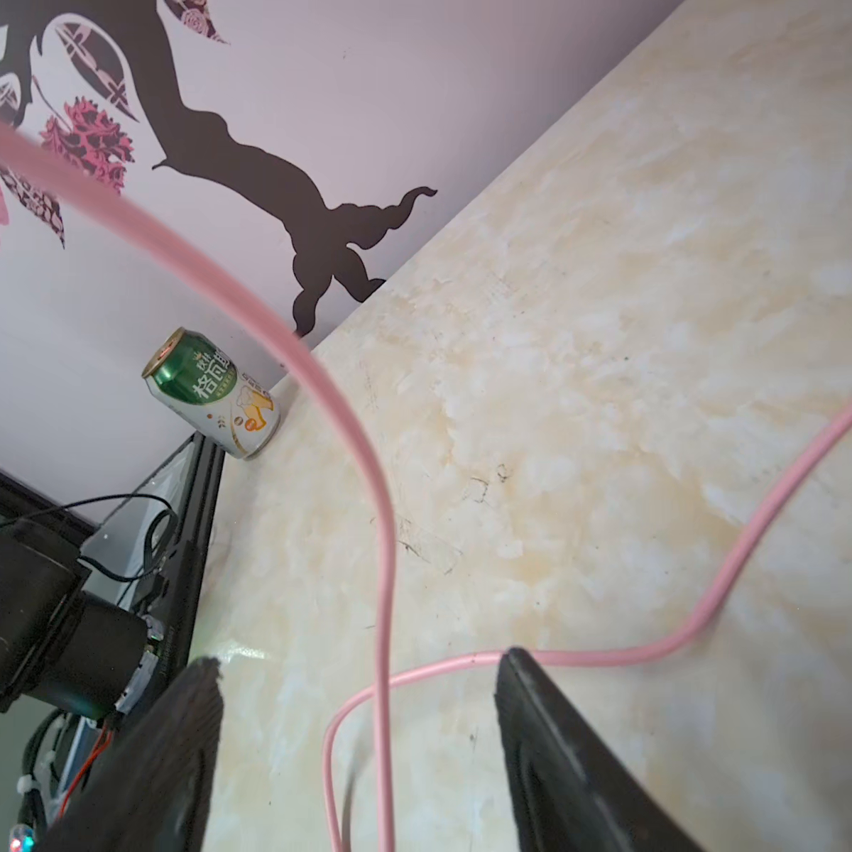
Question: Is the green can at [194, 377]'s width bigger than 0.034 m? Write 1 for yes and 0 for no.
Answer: 1

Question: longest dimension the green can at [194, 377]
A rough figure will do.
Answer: Approx. 0.12 m.

